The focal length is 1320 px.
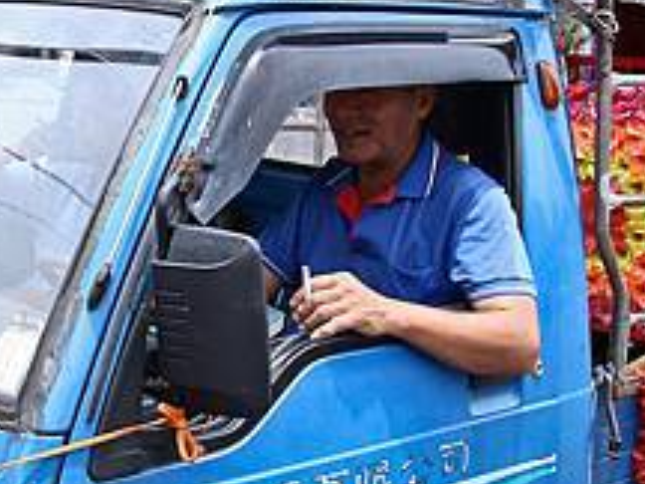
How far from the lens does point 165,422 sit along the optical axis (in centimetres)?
209

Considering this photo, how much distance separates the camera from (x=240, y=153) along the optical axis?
2287 millimetres

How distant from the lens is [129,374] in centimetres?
208

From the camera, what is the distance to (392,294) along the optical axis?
2.81m

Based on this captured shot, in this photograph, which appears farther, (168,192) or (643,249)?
(643,249)

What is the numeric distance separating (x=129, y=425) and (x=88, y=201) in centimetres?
39

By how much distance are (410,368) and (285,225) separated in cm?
64

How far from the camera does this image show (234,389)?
197cm

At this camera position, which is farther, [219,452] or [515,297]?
[515,297]

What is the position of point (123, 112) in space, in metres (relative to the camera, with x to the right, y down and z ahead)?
(-0.34, -0.22, 2.26)

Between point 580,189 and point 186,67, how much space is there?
3.89 ft

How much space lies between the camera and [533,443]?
281 cm

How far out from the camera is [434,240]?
277 centimetres

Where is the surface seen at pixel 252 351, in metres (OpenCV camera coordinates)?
(-0.11, 0.16, 1.96)

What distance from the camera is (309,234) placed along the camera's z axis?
3.01 meters

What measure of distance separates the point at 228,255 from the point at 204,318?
100 mm

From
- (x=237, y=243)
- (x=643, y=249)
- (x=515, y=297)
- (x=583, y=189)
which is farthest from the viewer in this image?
(x=643, y=249)

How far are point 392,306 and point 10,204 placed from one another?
0.73 metres

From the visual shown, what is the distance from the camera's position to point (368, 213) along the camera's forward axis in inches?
113

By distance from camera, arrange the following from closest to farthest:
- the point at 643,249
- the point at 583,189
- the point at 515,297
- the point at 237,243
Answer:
1. the point at 237,243
2. the point at 515,297
3. the point at 583,189
4. the point at 643,249

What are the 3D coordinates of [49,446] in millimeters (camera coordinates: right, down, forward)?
(-407, 303, 1967)

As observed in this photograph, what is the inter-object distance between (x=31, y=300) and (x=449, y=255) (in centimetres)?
95

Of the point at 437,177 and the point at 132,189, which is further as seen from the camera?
the point at 437,177
